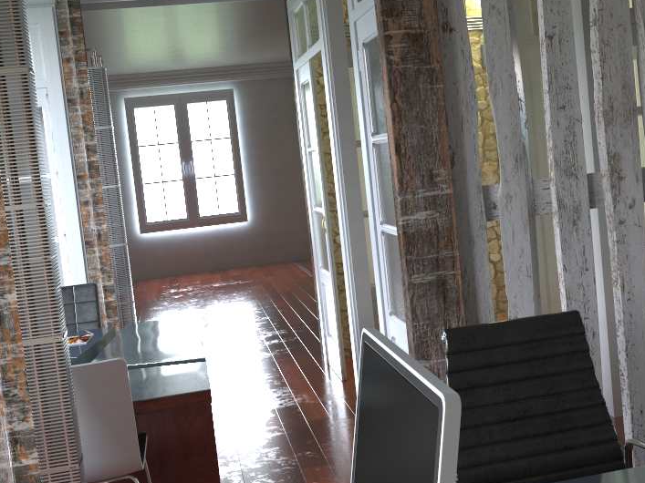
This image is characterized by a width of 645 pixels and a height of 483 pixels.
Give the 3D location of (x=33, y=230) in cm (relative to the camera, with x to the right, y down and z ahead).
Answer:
(-85, -3, 238)

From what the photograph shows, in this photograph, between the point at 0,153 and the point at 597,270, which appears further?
the point at 597,270

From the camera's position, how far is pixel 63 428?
8.03 feet

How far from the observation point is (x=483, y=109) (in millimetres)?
6241

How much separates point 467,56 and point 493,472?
1259mm

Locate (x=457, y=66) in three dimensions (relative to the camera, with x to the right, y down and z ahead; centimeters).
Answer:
(43, -56, 254)

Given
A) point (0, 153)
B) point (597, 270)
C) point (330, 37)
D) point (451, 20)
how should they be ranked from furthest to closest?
point (330, 37), point (597, 270), point (451, 20), point (0, 153)

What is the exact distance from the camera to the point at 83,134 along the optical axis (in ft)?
17.7

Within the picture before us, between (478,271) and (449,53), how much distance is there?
0.70 m

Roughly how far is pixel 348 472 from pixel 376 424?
8.92 feet

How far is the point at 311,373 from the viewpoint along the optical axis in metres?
5.85

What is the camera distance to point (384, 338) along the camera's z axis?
142cm

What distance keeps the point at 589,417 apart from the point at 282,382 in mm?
3596

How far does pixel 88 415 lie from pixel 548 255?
331 cm

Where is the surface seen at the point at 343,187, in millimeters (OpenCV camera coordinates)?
(125, -324, 4792)

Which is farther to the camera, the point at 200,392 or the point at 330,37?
the point at 330,37

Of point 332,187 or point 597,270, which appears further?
point 332,187

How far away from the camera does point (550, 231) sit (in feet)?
17.0

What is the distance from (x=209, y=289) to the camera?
408 inches

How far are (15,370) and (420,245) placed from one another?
50.2 inches

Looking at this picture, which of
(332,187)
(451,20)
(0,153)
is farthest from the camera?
(332,187)

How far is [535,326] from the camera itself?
2304 mm

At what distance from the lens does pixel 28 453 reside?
2.46 m
